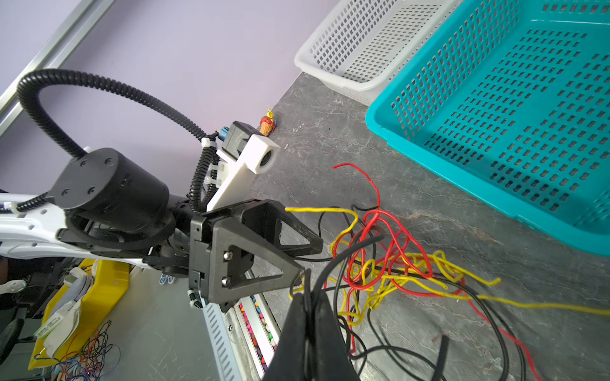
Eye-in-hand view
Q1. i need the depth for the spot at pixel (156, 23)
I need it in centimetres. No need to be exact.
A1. The camera is 47 cm from the spot at pixel (156, 23).

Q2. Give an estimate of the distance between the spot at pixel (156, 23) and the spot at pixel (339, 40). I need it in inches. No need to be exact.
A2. My estimate is 16 in.

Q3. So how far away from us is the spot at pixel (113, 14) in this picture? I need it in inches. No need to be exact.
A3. Roughly 17 in from the viewpoint.

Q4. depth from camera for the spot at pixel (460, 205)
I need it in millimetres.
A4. 291 mm.

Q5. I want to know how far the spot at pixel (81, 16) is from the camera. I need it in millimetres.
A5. Around 401 mm.

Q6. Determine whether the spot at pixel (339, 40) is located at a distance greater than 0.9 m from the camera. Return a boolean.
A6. False

